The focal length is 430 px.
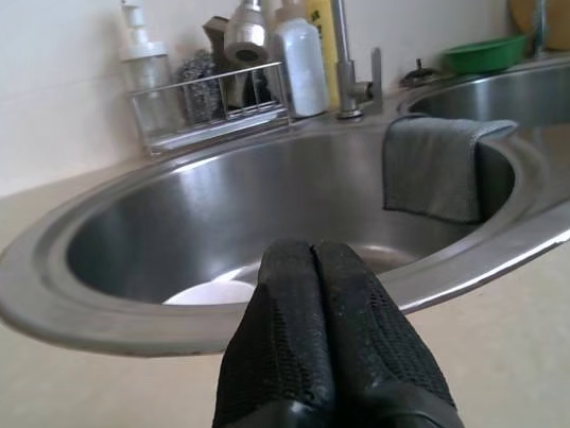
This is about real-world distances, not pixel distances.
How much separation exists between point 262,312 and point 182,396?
0.10 m

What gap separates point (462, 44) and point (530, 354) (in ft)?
2.66

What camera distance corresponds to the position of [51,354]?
188 mm

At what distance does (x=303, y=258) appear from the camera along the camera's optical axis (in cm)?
8.3

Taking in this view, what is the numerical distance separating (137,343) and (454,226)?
13.25 inches

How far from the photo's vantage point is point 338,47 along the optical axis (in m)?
0.56

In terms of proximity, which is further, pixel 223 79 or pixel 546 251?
pixel 223 79

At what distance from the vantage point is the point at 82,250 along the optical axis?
0.35 m

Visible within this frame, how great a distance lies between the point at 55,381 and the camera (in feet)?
0.56

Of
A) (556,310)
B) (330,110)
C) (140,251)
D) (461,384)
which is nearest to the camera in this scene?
(461,384)

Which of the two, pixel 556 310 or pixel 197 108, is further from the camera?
pixel 197 108

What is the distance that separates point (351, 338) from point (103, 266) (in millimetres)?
354

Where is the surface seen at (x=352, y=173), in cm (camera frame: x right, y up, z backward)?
(8.4, 5.0, -53.4)

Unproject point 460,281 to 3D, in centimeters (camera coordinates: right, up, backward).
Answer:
(7.2, -2.8, -17.9)

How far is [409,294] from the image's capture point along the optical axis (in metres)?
0.18

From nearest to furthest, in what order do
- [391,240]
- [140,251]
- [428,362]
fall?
[428,362] → [140,251] → [391,240]

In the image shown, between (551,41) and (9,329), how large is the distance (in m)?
0.91

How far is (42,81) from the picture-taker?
508mm

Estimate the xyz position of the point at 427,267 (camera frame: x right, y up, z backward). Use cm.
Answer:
(6.5, -2.4, -19.7)

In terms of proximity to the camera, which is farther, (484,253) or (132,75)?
(132,75)

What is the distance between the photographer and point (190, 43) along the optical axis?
573 mm

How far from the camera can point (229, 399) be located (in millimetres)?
62
